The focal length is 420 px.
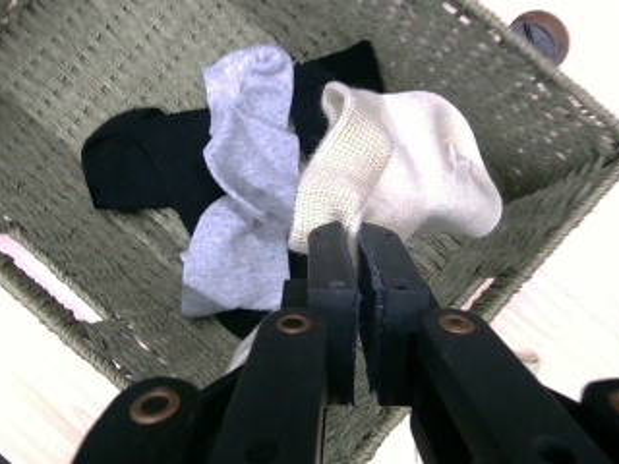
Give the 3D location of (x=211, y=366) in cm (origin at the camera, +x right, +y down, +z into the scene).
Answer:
(-7.0, 9.6, 30.1)

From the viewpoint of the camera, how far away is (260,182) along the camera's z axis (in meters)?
0.291

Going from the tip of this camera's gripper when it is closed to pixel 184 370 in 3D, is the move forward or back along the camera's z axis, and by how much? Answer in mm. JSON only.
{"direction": "forward", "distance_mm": 152}

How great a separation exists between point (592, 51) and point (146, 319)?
0.386 meters

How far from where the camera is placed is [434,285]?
0.988 ft

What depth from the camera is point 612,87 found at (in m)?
0.320

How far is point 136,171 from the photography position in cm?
30.5

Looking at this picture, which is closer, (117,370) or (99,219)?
(117,370)

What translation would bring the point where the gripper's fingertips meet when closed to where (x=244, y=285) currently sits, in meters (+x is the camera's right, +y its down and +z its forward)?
(-0.054, 0.030, 0.180)

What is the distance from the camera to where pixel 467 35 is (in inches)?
8.79

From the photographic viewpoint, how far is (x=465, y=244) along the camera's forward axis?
31.1 centimetres

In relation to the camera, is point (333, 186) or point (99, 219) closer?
point (333, 186)

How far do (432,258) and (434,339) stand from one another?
0.850 ft

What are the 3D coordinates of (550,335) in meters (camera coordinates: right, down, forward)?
(0.184, 0.079, 0.319)

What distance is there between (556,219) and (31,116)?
367 mm

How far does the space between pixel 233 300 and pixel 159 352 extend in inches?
2.32

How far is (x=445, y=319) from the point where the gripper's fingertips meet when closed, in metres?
0.042

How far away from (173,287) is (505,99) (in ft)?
0.854

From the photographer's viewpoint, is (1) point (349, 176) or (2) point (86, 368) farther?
(2) point (86, 368)

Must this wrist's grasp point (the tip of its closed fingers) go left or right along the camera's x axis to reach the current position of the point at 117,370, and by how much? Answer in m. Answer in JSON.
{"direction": "left", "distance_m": 0.105}

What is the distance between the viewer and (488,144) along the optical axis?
11.78 inches

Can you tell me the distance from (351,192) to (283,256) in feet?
0.669

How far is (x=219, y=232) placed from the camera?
28.6 centimetres

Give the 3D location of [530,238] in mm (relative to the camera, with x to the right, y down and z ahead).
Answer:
(118, 4, 222)

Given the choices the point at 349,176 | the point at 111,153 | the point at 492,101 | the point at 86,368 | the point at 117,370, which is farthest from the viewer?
the point at 86,368

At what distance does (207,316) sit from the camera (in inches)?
12.48

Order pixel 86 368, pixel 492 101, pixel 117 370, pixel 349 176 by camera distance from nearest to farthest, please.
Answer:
pixel 349 176 → pixel 117 370 → pixel 492 101 → pixel 86 368
